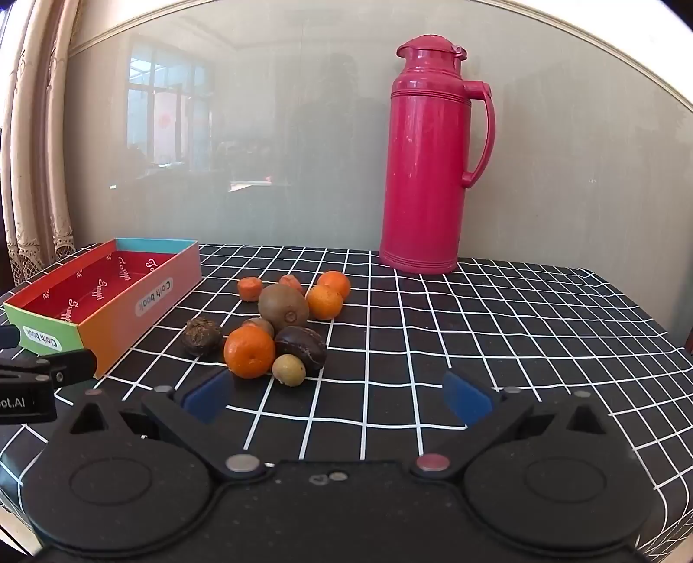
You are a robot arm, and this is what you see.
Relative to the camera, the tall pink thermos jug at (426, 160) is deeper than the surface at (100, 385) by 207 millimetres.
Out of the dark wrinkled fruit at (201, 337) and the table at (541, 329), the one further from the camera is the table.
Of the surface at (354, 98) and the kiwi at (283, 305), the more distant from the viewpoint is the surface at (354, 98).
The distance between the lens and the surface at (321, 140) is 534 millimetres.
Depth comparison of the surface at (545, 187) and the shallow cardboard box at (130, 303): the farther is the surface at (545, 187).
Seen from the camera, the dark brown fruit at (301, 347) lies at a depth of 248 millimetres.
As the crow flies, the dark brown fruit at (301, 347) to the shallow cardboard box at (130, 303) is 180 millimetres.
